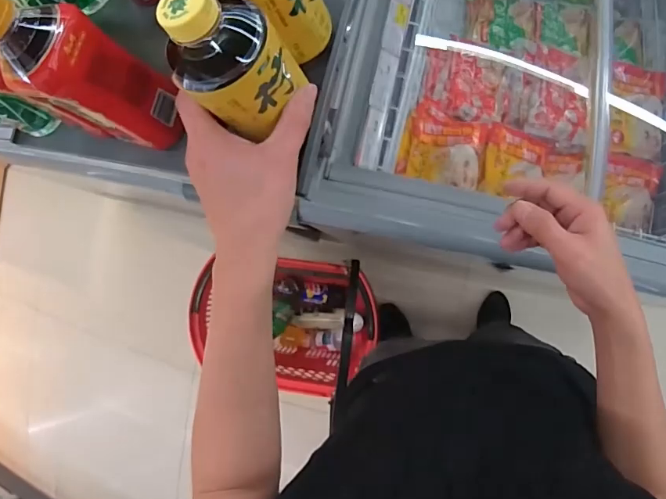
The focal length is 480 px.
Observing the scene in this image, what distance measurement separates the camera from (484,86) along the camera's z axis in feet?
3.521

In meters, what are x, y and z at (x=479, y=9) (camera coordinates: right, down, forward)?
(0.410, -0.679, 1.194)

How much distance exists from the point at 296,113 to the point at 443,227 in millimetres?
422

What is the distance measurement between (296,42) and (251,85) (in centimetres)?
9.2

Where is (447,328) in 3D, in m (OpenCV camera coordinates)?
(0.344, 0.239, 1.417)

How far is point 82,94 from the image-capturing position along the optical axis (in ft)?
0.913

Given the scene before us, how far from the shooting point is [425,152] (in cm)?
102.0

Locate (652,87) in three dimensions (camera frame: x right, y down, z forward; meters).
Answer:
(0.796, -0.401, 0.960)

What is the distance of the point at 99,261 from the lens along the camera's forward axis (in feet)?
5.913

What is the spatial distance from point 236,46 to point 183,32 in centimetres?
5.4

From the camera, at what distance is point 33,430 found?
1688 millimetres

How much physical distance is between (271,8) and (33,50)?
0.503ft

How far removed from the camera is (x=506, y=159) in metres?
0.999

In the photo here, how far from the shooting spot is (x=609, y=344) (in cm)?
34.3

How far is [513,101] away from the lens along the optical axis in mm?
1072

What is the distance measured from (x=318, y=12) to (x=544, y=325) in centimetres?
129.6

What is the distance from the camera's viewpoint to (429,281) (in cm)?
139.7
